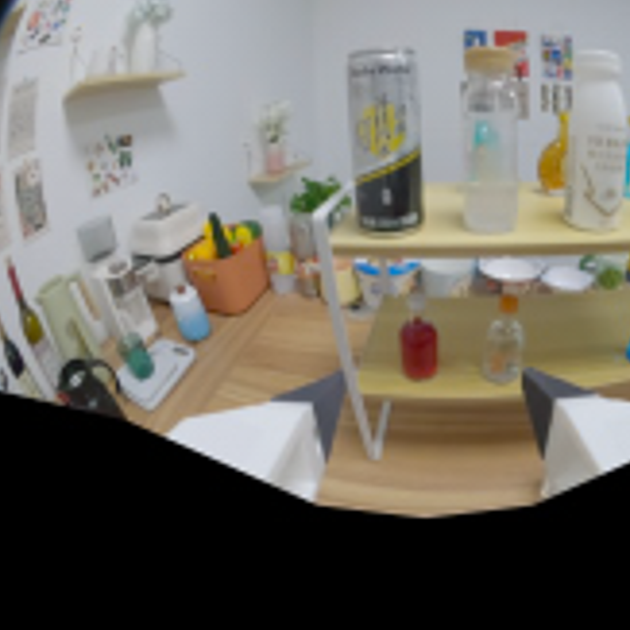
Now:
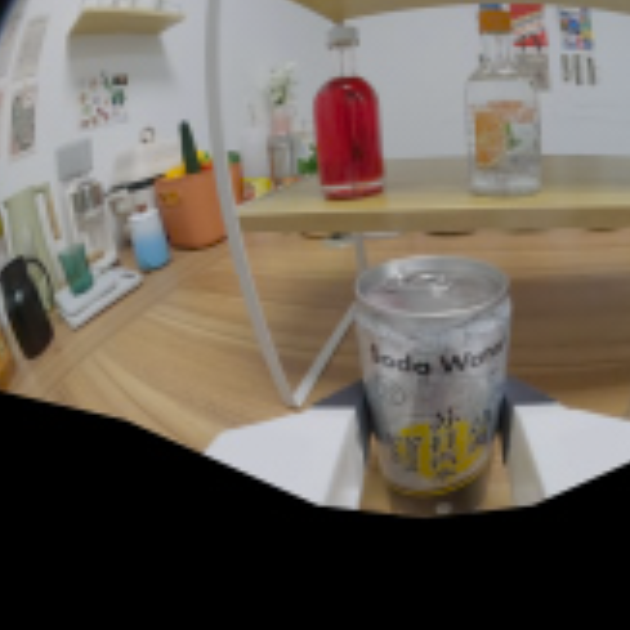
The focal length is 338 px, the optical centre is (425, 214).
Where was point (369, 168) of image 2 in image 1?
[431, 363]
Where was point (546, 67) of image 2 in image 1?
[526, 97]
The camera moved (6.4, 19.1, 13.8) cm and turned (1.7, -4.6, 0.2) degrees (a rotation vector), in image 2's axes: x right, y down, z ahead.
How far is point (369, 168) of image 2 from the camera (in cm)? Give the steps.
In image 1: (431, 363)
Lens distortion: too large to triangulate
Depth by eye: about 18.4 cm
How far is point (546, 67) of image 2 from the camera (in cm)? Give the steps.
In image 1: (526, 97)
Lens distortion: too large to triangulate
Depth by eye: about 173.9 cm
